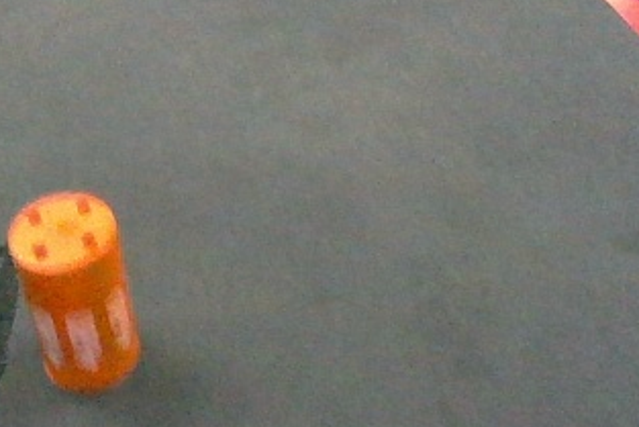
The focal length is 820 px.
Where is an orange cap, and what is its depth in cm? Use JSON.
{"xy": [76, 295], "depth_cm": 33.4}
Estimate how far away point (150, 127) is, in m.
0.549
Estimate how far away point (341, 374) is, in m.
0.373
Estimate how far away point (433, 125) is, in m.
0.541
